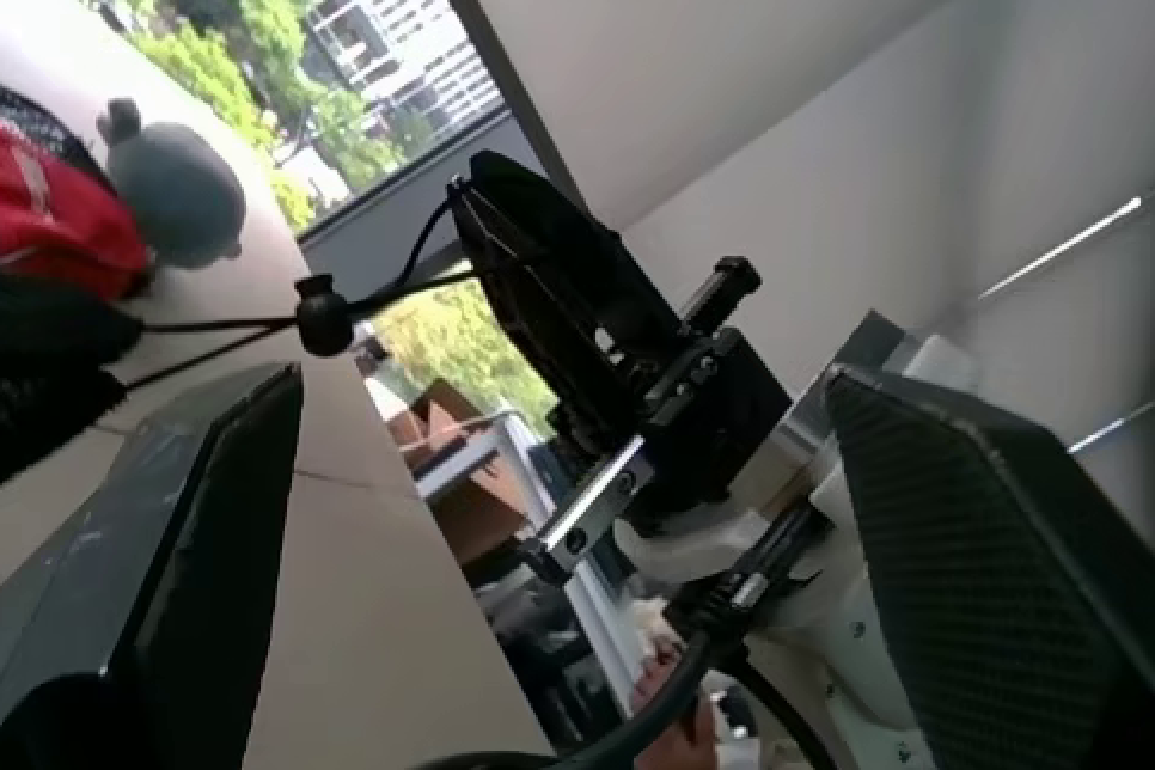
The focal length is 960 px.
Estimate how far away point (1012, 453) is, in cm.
7.6
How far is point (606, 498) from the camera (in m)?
0.233
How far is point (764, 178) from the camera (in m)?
1.013
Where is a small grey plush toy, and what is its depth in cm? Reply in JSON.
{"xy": [185, 199], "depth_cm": 49.0}
